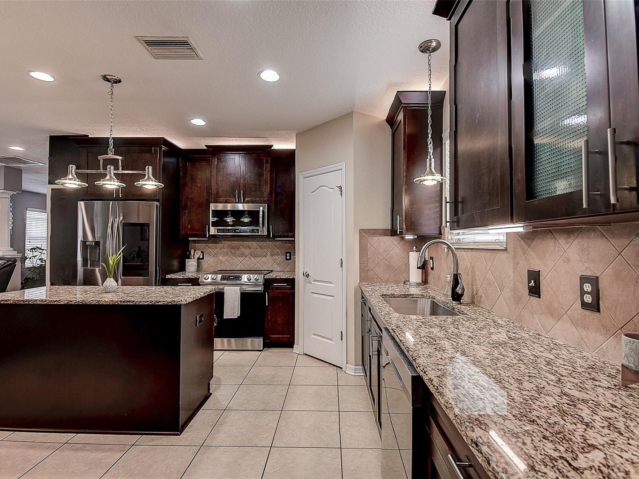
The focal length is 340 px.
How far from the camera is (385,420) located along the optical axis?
66.7 inches

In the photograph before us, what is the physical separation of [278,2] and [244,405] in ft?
9.22

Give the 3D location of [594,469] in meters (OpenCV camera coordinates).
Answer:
(0.46, 0.39, 0.59)

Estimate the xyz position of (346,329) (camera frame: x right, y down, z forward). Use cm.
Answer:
(27, 92, 350)

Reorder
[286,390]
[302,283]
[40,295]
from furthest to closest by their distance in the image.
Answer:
[302,283] → [286,390] → [40,295]

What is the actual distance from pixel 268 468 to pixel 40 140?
496 centimetres

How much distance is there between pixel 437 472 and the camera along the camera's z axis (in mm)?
1025

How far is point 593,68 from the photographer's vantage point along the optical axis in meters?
0.79

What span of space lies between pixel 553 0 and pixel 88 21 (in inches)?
95.1

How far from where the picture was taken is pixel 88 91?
2.97 meters

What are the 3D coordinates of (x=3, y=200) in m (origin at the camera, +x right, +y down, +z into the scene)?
(-5.80, -0.72, 6.15)

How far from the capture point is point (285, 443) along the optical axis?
2209mm

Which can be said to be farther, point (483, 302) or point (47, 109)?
point (47, 109)

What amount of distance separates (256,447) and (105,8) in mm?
2790

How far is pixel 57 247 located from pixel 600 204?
525 cm

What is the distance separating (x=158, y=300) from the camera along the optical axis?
228cm

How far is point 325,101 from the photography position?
3.24 metres

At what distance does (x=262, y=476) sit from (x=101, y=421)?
1241 mm

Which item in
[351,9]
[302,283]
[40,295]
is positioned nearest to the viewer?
[351,9]

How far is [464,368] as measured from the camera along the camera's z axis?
1.08 meters

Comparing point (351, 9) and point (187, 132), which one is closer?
point (351, 9)

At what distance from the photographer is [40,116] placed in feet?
11.7

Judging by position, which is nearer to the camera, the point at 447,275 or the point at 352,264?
the point at 447,275
